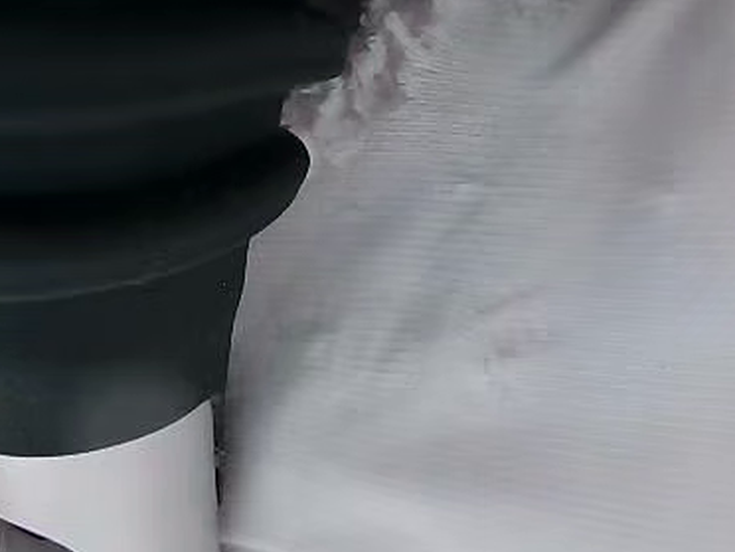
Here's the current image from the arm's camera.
Measure the surface at (97, 438) to the surface at (123, 382), straight line.
About 0.8 cm
Measure the surface at (159, 418) to the surface at (279, 16), straight line.
About 4.5 cm
Measure the surface at (40, 80) to the surface at (151, 20), straight line.
About 1.2 cm
